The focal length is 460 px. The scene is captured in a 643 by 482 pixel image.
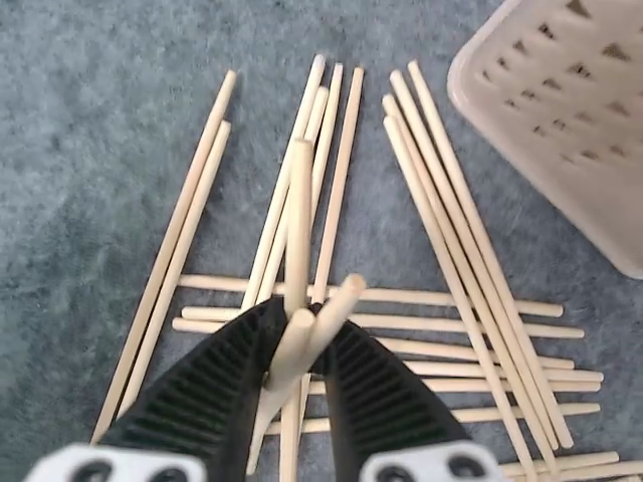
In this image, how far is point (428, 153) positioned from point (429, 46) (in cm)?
5.1

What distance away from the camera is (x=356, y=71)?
21.6 cm

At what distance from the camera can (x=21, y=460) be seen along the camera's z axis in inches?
9.05

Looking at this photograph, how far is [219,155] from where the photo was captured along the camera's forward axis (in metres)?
0.217

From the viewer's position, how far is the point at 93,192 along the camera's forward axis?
0.223 m

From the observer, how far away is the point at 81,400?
22.9 cm

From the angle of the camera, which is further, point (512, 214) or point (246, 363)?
point (512, 214)

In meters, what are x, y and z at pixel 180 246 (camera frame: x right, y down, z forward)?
(-0.066, 0.005, 0.220)

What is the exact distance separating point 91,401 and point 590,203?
252 millimetres

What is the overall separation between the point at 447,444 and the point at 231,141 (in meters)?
0.176

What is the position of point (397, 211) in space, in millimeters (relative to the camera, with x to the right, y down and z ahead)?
(40, -12, 226)

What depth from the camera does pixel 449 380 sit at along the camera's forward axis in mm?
231

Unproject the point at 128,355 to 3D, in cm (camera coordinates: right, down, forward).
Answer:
(-9.2, 5.8, 22.3)

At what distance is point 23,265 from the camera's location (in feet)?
0.738

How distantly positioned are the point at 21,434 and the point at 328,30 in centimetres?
25.1

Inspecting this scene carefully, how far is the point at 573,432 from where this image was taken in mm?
234

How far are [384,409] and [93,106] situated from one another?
0.201 metres

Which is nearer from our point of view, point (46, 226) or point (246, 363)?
point (246, 363)

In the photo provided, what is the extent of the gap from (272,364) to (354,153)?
5.08 inches

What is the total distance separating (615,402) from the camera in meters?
0.234

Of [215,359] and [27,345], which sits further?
[27,345]
